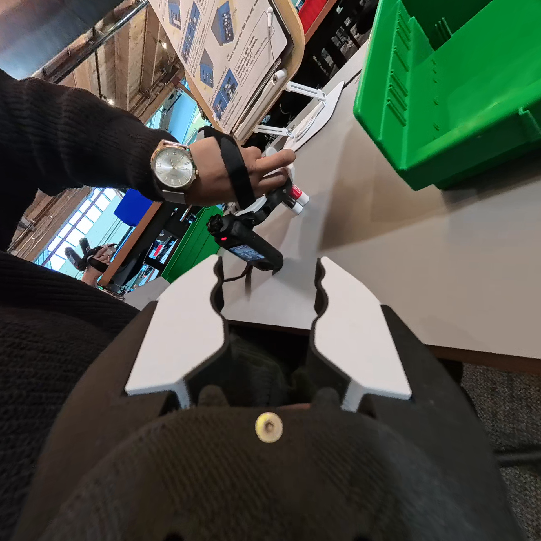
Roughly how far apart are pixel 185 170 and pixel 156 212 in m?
0.906

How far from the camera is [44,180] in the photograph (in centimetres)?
28.9

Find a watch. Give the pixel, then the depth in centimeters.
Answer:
[173,168], 24.6 centimeters

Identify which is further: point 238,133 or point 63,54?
point 63,54

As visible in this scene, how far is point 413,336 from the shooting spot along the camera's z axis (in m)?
0.079

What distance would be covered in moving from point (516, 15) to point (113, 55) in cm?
709.3

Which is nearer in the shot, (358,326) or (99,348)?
(358,326)

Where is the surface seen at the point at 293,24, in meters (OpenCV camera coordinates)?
(0.039, -0.426, 0.393)

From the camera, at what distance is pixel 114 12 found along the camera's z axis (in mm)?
3788

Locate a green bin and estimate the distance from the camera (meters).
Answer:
(453, 102), 0.227 meters

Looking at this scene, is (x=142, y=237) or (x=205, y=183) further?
(x=142, y=237)

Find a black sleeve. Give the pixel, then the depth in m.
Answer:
[58,132], 0.248 m

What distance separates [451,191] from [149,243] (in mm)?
1076

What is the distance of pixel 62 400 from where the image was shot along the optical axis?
6.16 inches

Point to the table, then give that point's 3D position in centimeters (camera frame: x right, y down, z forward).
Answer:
[410, 234], at (12.1, -3.1, 19.7)

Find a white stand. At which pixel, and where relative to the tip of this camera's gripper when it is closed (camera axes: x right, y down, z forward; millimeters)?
(323, 117), offset (127, -356, 392)

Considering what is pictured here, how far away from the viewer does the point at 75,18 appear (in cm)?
215.5

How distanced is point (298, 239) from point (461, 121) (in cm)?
21.4

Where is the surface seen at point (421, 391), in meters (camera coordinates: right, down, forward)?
(0.041, 0.033, 0.062)

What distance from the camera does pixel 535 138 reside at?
0.127 metres

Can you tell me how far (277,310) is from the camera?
30.6 centimetres

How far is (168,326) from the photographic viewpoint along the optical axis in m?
0.080
